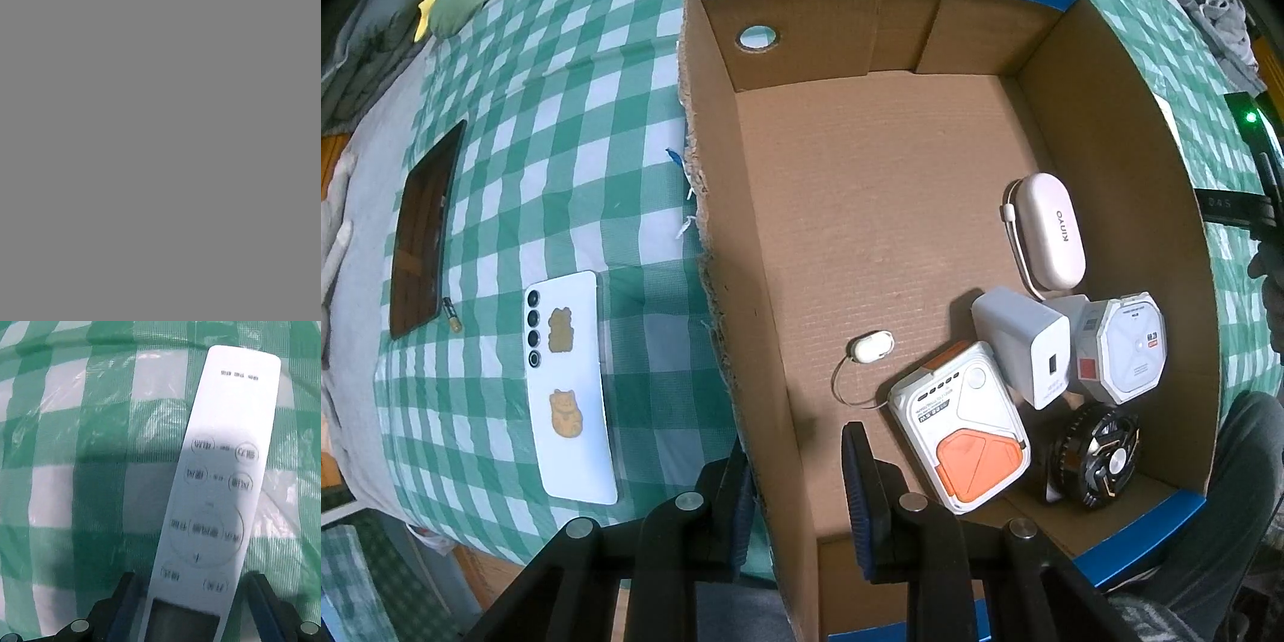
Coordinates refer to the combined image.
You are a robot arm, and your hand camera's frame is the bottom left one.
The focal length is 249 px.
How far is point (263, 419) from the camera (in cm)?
9.5
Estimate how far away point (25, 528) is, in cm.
11.3
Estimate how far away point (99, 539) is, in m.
0.11
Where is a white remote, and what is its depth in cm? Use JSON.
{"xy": [213, 514], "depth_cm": 10.0}
